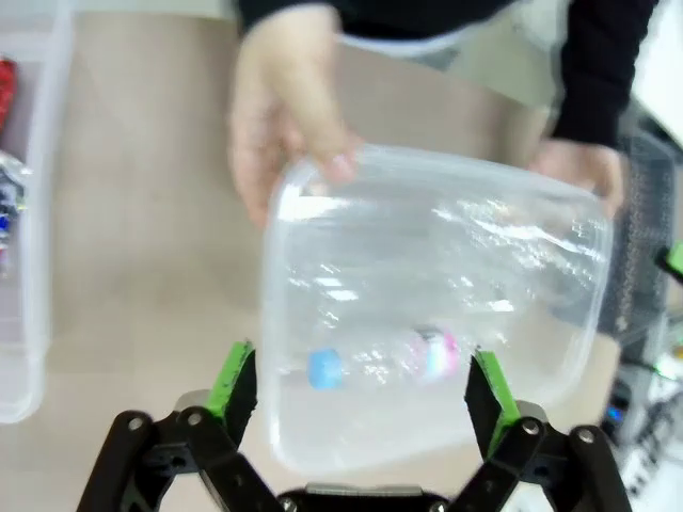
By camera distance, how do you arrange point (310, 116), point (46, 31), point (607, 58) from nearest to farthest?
point (310, 116)
point (46, 31)
point (607, 58)

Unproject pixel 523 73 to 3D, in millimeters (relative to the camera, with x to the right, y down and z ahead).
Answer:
(817, -846, 1461)

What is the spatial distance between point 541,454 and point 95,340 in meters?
0.347

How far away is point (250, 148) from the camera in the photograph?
0.239m

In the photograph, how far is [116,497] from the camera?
0.070 meters

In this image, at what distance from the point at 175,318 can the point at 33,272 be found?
14.3 centimetres

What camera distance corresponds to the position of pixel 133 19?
271mm

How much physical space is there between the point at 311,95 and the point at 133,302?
0.238 meters

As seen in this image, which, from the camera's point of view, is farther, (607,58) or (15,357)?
(607,58)

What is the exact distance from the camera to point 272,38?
0.199 metres

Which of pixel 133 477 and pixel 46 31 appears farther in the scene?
pixel 46 31

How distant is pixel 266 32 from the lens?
0.658 feet

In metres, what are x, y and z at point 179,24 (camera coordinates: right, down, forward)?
(-0.150, -0.220, 0.289)

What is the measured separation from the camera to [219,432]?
0.322 ft

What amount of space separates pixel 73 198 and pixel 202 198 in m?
0.119

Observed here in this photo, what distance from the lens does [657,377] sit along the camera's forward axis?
1.341 meters

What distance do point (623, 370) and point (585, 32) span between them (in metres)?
1.794

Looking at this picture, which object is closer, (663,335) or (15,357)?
(15,357)

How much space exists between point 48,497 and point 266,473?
262 millimetres

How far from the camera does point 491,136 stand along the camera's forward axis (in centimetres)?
44.3

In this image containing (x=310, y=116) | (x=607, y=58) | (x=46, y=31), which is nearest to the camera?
(x=310, y=116)

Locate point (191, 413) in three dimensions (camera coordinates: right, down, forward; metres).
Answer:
(-0.046, 0.047, 0.107)

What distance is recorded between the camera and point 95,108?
27.1 centimetres
